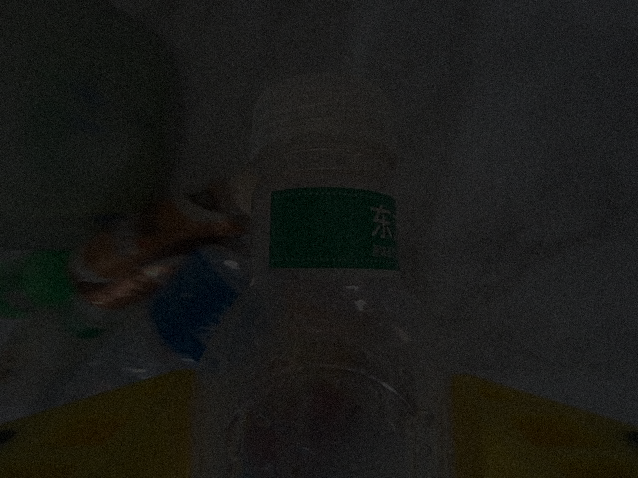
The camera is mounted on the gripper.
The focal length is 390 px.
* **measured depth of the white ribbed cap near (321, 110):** 9.3 centimeters
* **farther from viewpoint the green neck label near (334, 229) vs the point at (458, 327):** the point at (458, 327)
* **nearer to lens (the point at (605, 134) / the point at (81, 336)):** the point at (605, 134)
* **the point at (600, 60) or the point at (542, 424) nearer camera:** the point at (542, 424)
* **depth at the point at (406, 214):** 21.4 centimeters
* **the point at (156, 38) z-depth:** 32.7 centimeters
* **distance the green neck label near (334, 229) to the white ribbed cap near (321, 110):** 2.9 centimeters
